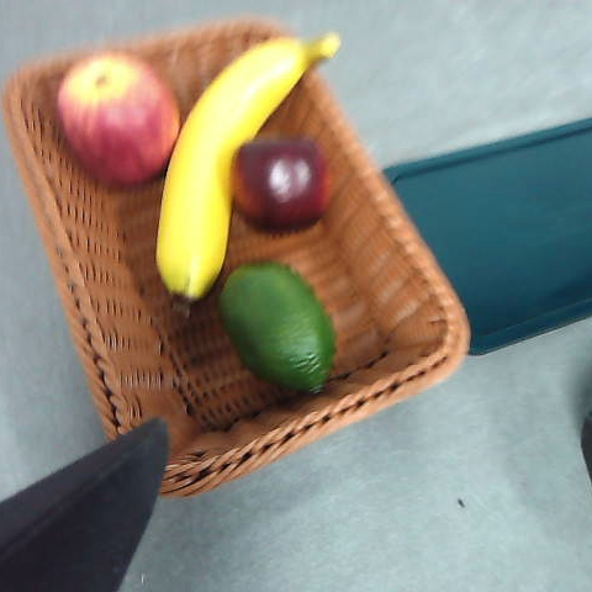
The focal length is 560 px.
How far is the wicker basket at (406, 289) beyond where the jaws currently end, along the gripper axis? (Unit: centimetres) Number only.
22.0
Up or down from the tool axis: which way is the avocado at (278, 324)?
down
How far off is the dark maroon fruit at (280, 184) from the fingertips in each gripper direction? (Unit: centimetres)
6.0 left, 1.5 up, 23.9 forward
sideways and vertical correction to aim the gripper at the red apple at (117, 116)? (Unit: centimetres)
15.5 left, 5.4 up
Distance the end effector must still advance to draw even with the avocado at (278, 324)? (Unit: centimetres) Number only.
17.8
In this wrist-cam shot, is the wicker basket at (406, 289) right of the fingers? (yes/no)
Yes.
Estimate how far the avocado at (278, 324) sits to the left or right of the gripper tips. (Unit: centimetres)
5.6 left
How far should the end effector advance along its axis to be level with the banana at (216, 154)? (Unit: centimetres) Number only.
26.2
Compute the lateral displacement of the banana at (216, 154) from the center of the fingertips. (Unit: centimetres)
10.4 left
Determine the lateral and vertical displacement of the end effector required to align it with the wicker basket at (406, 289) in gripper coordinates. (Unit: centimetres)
1.7 right, 4.6 down
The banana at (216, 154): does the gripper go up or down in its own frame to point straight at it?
up
